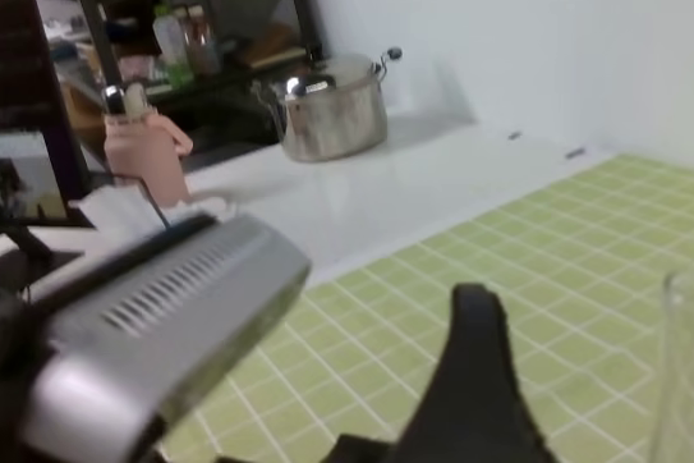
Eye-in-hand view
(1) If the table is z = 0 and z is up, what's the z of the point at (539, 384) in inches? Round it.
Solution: 0
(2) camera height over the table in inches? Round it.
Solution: 15
